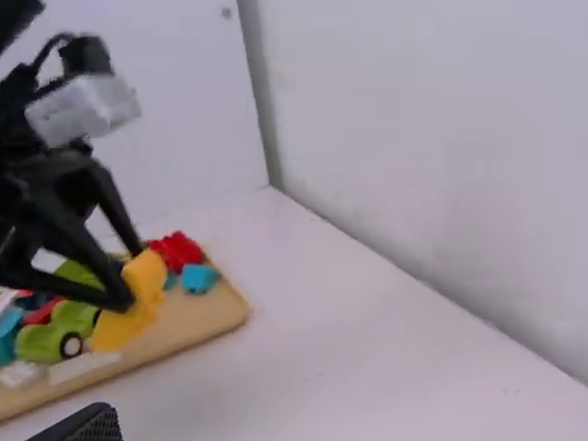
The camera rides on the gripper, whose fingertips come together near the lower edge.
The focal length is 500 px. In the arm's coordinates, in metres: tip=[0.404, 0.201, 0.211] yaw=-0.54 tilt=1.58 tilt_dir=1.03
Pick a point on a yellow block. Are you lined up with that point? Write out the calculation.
Yellow block: pixel (143, 271)
Going straight down, the gripper lands: below the picture
Gap right in the picture: about -0.138 m
Gap up in the picture: about 0.197 m
Picture right, in the arm's axes = (cos(yaw), sin(yaw)) = (cos(-0.54), sin(-0.54)) = (0.858, -0.514)
Picture up, in the arm's axes = (-sin(yaw), cos(yaw)) = (0.514, 0.858)
Move = gap right * picture right + gap up * picture up = -0.138 * (0.858, -0.514) + 0.197 * (0.514, 0.858) = (-0.017, 0.240) m
New position = tip + move = (0.404, 0.201) + (-0.017, 0.240) = (0.387, 0.441) m
Length of the move = sqrt((-0.017)^2 + 0.240^2) = 0.241 m
Lined up (within 0.02 m)? 0.241 >= 0.02, so no
